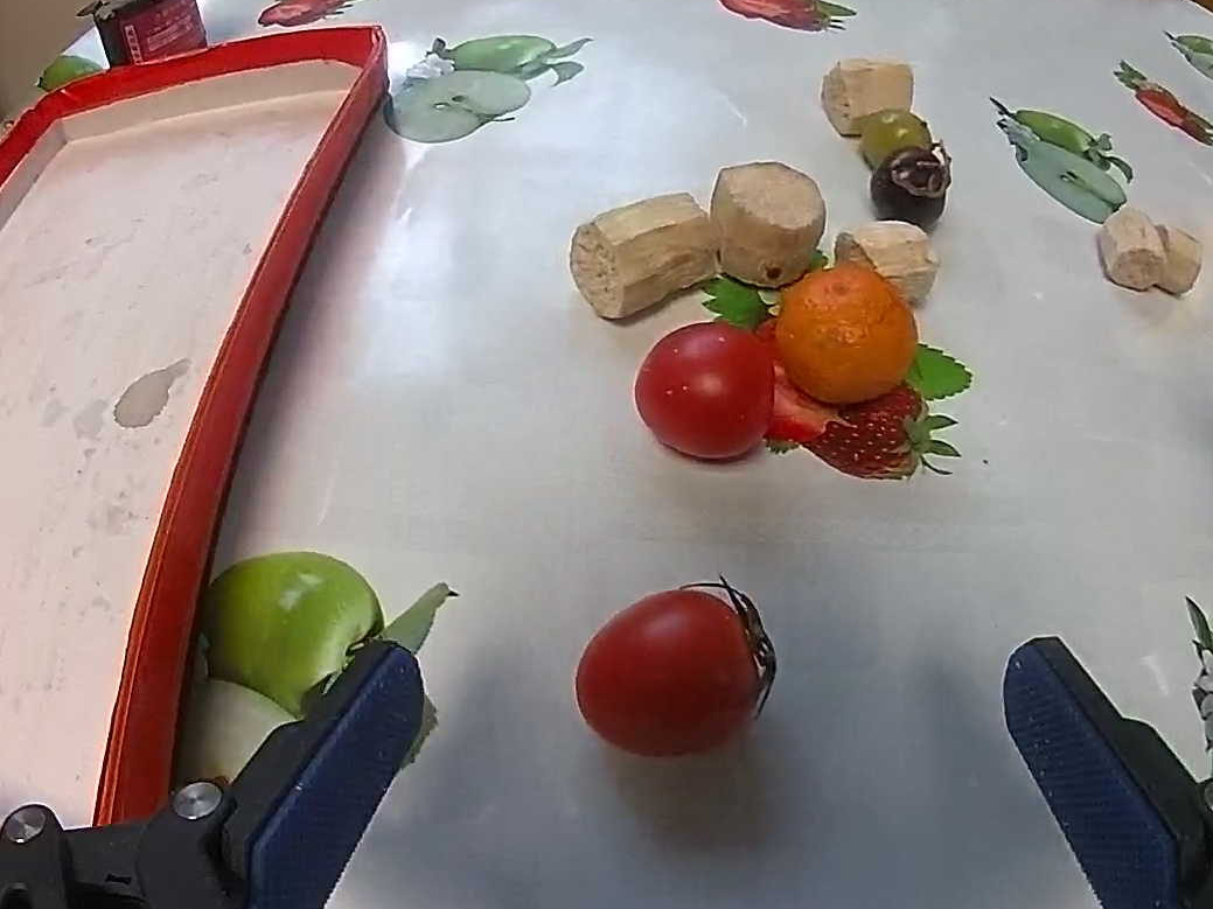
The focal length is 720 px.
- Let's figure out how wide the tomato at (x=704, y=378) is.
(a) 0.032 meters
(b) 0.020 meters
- (a)
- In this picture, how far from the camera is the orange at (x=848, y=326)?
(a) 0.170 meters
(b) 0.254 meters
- (a)
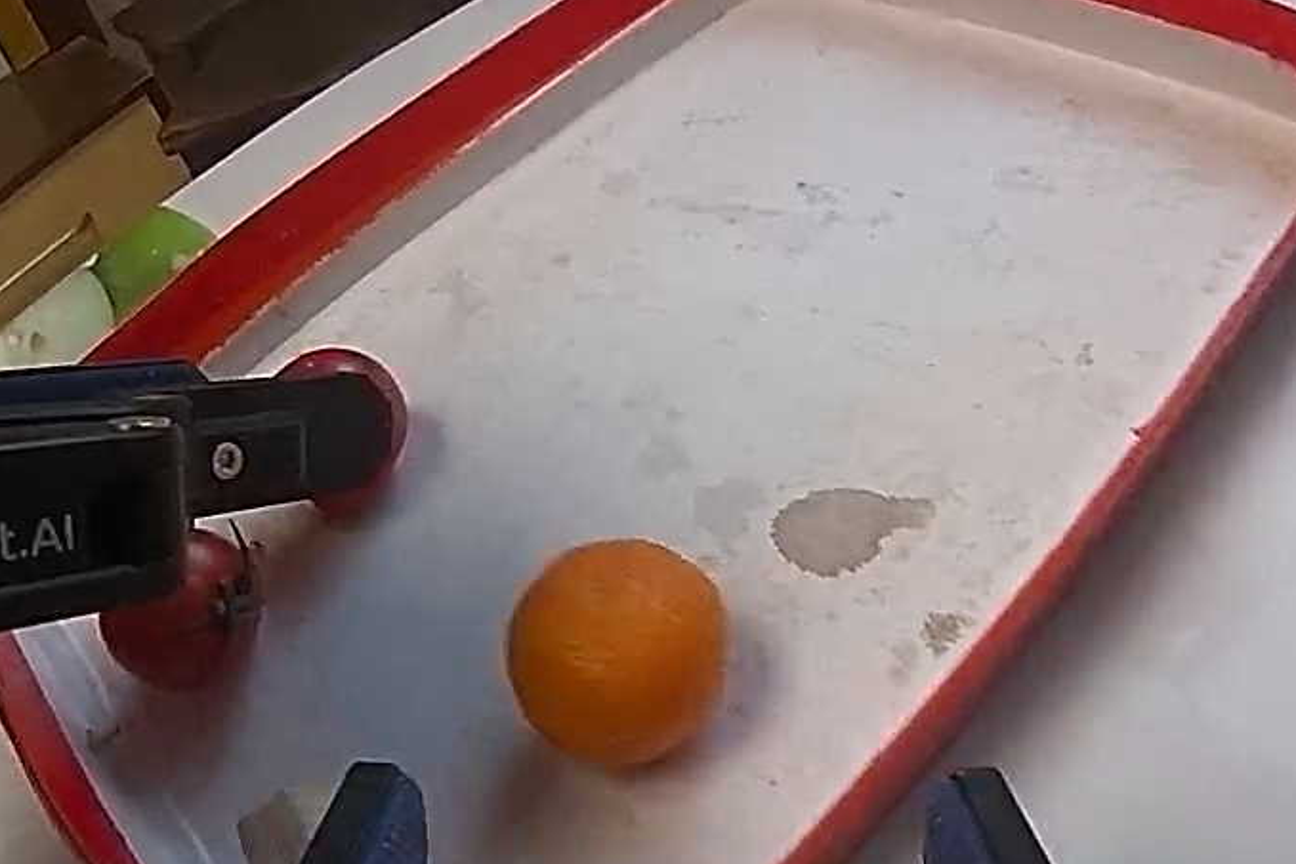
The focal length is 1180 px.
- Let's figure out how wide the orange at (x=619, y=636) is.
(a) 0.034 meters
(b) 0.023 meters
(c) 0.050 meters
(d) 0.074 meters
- (a)
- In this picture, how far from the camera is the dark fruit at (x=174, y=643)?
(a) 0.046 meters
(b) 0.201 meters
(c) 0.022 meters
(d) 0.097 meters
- (b)
